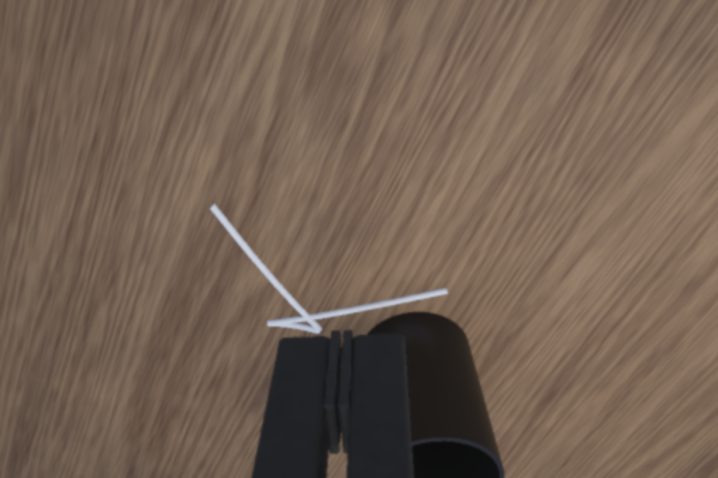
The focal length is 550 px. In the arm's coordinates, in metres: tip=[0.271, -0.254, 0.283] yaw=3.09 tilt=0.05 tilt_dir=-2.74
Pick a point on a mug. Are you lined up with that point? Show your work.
Mug: at (446, 416)
Going straight down, the gripper lands at: (344, 56)
Gap right in the picture ≈ 0.050 m
Gap up in the picture ≈ -0.202 m
Picture right, in the arm's axes = (cos(yaw), sin(yaw)) = (cos(3.09), sin(3.09)) = (-0.999, 0.052)
Picture up, in the arm's axes = (-sin(yaw), cos(yaw)) = (-0.052, -0.999)
Move = gap right × picture right + gap up × picture up = 0.050 × (-0.999, 0.052) + (-0.202) × (-0.052, -0.999) = (-0.039, 0.204) m
Goal = tip + move = (0.271, -0.254) + (-0.039, 0.204) = (0.232, -0.050) m
Distance to move = √((-0.039)² + 0.204²) = 0.208 m
Lined up (within 0.02 m)? 0.208 ≥ 0.02, so no
